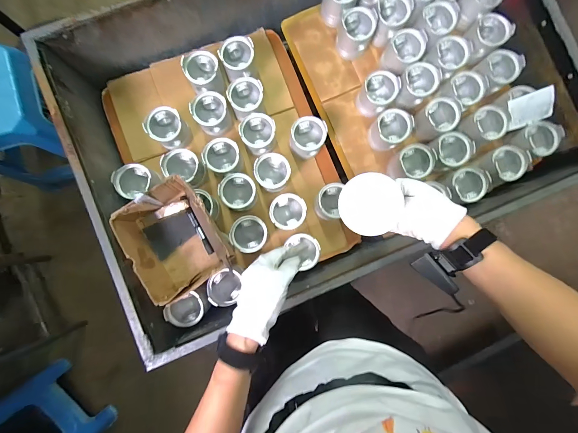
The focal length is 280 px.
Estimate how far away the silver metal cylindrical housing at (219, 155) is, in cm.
69.1
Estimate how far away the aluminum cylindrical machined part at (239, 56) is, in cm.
70.3
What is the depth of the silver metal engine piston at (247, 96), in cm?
70.5
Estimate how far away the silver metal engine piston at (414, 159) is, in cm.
69.4
